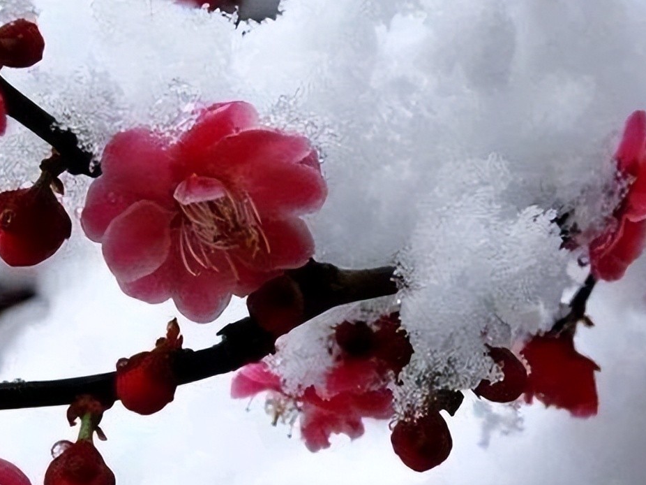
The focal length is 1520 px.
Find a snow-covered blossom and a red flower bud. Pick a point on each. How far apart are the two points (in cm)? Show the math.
Snow-covered blossom: pixel (204, 210), depth: about 15.2 cm
Red flower bud: pixel (26, 224), depth: about 15.2 cm
Offset in the image plane: about 1.8 cm
Depth offset = 15.2 - 15.2 = 0.0 cm
Total distance = sqrt(offset in the image plane^2 + depth offset^2) = sqrt(1.8^2 + 0.0^2) = 1.8 cm
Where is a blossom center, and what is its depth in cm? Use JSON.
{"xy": [218, 230], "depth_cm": 15.4}
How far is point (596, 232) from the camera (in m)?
0.178
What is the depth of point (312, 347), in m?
0.177
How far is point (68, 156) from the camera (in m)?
0.152
